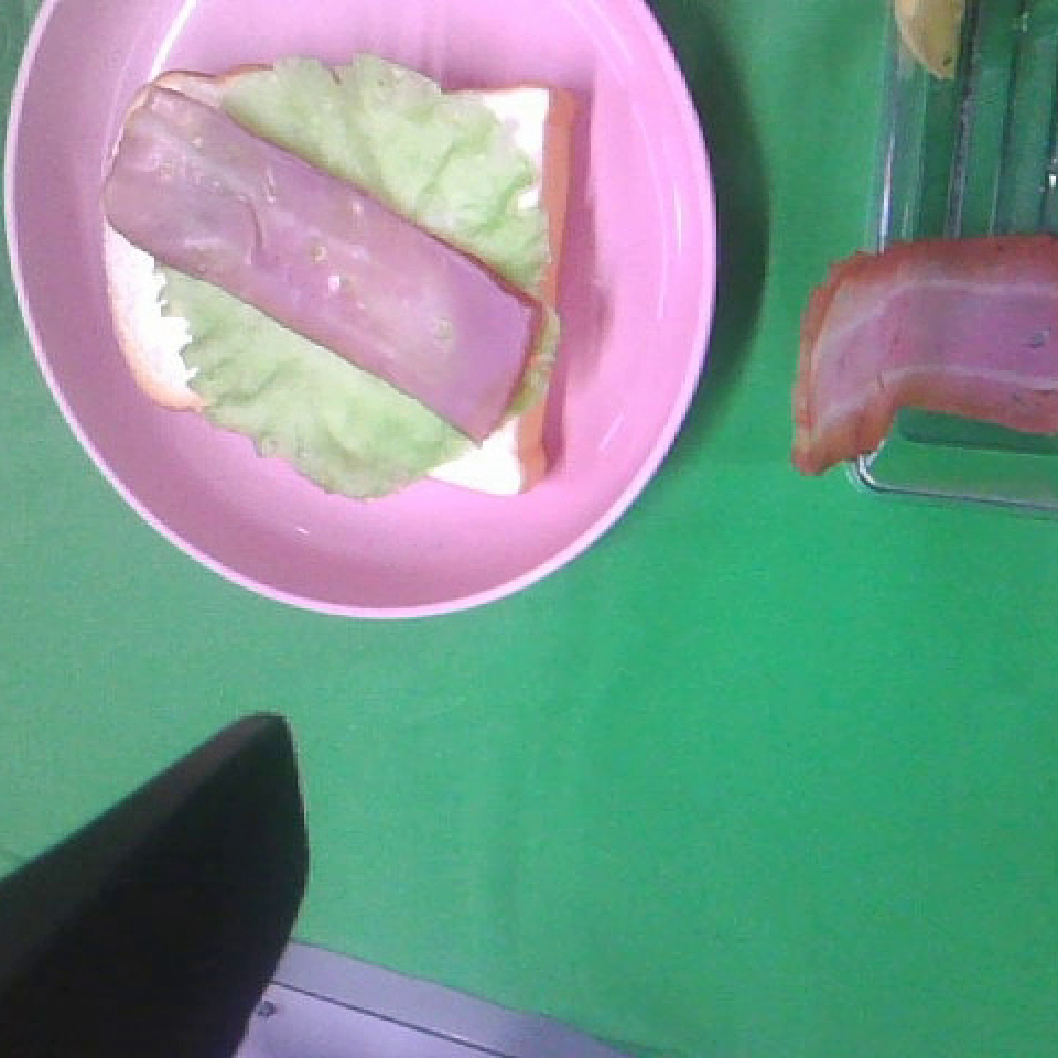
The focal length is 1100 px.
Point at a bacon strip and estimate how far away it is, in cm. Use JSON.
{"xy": [977, 329], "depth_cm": 28.4}
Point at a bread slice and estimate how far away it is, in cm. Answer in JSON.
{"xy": [508, 461], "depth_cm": 29.8}
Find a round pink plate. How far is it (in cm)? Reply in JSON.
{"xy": [433, 549], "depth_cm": 32.3}
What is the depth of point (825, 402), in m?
0.22
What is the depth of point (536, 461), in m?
0.31
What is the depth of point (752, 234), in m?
0.30
